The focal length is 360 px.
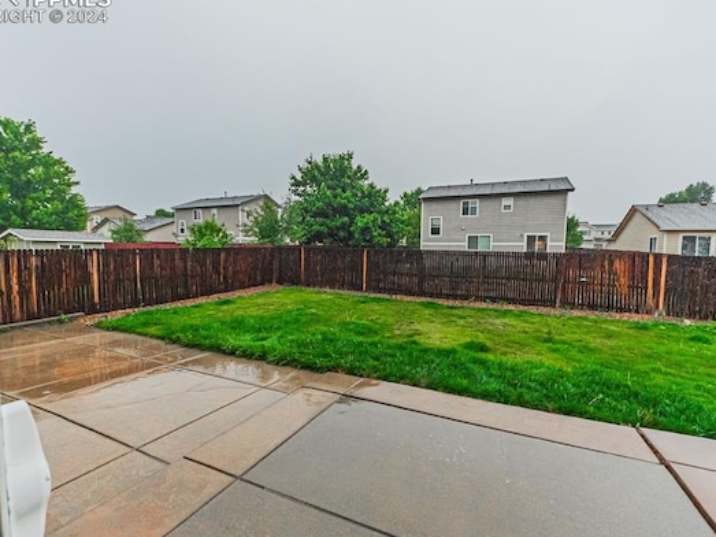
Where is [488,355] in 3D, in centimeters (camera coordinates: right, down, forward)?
(180, 119, 488)

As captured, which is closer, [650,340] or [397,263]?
[650,340]

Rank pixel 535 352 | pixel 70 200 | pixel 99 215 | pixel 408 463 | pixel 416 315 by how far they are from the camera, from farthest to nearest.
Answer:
pixel 99 215 > pixel 70 200 > pixel 416 315 > pixel 535 352 > pixel 408 463

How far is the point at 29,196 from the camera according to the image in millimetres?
23246

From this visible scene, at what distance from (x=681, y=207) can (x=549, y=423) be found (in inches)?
1017

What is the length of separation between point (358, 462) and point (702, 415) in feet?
10.4

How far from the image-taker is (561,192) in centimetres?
1737

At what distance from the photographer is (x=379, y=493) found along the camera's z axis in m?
2.27

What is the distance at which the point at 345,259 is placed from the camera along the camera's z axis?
12.3 metres

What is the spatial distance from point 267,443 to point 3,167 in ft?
93.8

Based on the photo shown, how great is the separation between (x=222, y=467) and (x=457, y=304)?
8.05m

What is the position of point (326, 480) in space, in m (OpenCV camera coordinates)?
(-0.20, 1.39, 2.40)

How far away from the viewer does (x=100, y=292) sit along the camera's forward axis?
7979 millimetres

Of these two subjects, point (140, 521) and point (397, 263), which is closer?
point (140, 521)

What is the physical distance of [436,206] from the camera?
21049 millimetres

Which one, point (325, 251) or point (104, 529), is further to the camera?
point (325, 251)

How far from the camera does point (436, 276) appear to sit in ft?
35.4

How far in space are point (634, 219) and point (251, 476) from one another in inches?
1097

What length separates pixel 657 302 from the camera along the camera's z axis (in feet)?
26.6

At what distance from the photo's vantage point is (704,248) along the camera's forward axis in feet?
60.3

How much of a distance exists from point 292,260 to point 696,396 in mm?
11583

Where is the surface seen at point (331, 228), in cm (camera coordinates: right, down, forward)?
(-116, -189, 1699)

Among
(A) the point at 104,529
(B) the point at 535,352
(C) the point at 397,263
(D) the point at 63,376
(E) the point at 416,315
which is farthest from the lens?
(C) the point at 397,263
